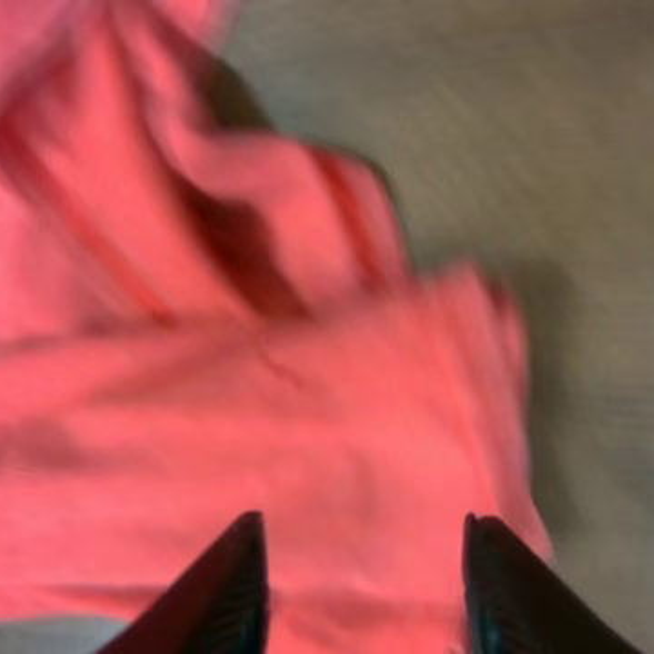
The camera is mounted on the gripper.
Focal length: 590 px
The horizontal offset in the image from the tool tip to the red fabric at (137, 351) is 3.0 in left.
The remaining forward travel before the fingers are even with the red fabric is 3.6 in.
